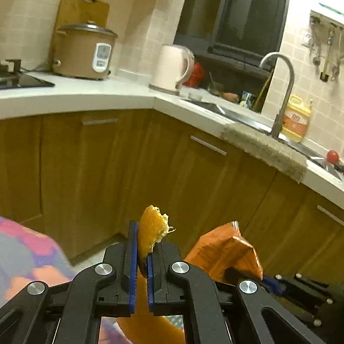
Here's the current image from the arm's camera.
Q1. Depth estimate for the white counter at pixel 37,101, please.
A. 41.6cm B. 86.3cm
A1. A

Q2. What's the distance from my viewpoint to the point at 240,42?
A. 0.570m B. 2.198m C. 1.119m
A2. C

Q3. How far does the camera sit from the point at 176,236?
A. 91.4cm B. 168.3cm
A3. A

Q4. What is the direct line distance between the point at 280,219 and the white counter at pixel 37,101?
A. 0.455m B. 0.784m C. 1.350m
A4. B

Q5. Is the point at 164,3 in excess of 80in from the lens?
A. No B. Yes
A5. A

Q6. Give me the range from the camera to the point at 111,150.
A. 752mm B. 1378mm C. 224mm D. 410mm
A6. A

